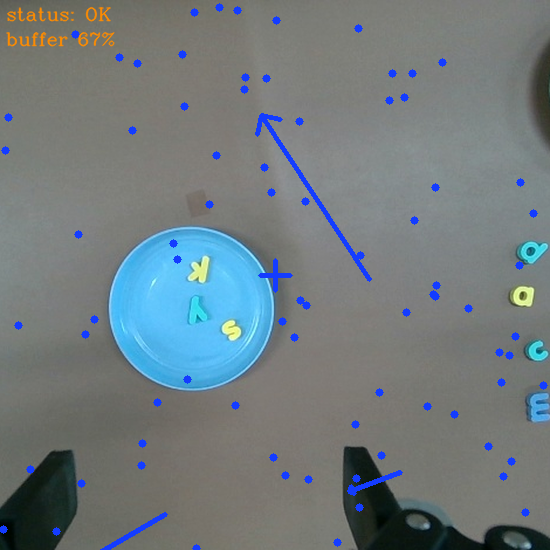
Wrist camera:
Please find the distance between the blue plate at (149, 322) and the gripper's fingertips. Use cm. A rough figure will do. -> 41 centimetres from the fingertips.
